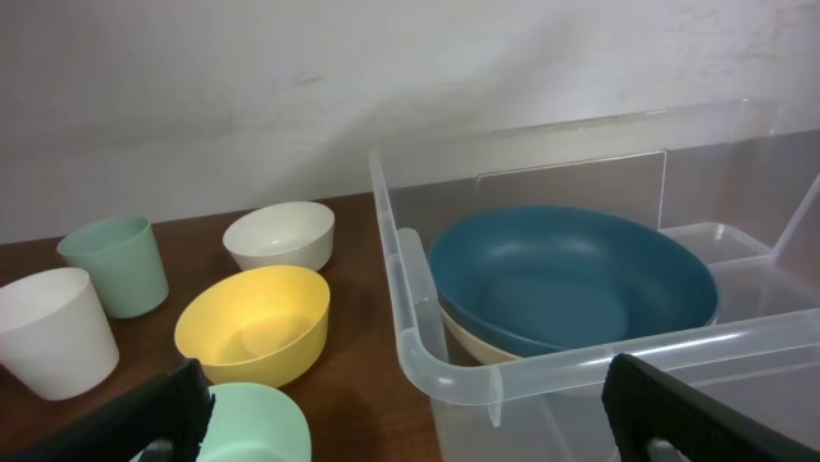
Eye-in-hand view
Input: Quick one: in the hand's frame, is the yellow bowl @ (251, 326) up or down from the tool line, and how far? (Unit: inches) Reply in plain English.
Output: It's 6.6 in down in the gripper's frame.
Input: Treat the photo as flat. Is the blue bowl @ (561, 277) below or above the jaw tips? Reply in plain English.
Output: In the photo, the blue bowl @ (561, 277) is above the jaw tips.
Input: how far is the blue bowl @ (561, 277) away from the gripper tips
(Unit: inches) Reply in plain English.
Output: That's about 11.8 in.
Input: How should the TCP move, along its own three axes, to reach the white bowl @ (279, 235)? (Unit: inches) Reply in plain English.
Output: Go 6.2 in left, 5.9 in down and 14.8 in forward.
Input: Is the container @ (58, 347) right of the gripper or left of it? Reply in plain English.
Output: Left, no doubt.
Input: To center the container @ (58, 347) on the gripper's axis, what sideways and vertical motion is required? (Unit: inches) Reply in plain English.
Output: Aligning the claw with the container @ (58, 347) in the gripper frame takes 10.3 in left and 5.4 in down.
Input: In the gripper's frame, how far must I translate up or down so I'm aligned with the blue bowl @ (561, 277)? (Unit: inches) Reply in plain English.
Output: In the gripper frame, the vertical correction needed to align with the blue bowl @ (561, 277) is 4.9 in down.
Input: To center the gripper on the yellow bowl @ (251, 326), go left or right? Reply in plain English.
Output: Going by the photo, left.
